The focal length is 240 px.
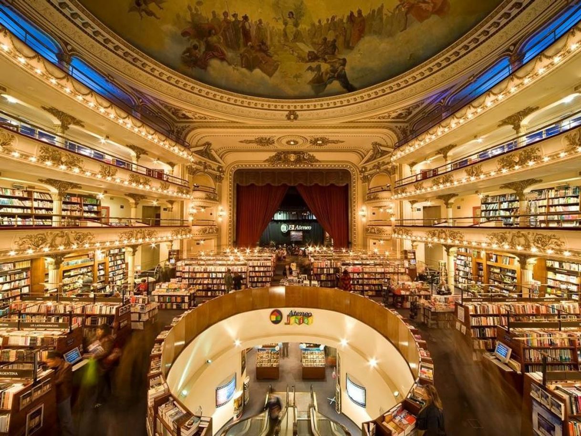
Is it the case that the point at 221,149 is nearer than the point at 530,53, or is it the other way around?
the point at 530,53

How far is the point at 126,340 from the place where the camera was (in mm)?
5695

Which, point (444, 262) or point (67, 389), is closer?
point (67, 389)

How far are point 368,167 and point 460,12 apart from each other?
7.76m

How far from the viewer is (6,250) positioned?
520 centimetres

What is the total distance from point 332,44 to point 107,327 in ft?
38.2

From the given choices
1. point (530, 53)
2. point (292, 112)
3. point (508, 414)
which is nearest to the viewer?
point (508, 414)

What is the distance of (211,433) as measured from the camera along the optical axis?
10.7 ft

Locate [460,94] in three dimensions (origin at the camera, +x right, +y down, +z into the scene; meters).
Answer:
(6.30, -4.59, 9.05)

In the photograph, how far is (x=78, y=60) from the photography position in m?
7.68

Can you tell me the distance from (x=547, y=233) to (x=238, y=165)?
1386 centimetres

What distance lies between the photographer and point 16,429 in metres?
2.96

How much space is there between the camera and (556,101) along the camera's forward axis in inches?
241

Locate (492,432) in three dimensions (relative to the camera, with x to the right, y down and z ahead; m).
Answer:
(2.82, 2.99, 3.40)

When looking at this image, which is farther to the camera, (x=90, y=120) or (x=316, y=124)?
(x=316, y=124)

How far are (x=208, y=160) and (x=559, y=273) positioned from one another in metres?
15.0

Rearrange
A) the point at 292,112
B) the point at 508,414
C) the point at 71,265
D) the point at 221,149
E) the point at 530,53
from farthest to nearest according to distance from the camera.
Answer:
the point at 221,149 > the point at 292,112 > the point at 71,265 > the point at 530,53 > the point at 508,414

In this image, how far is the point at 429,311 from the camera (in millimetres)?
6398

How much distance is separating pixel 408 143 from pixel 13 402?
487 inches

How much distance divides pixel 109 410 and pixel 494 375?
6471mm

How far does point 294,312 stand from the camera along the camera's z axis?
353 inches

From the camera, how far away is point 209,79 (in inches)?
406

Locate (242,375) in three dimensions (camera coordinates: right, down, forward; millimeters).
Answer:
(-1694, 5571, 8633)
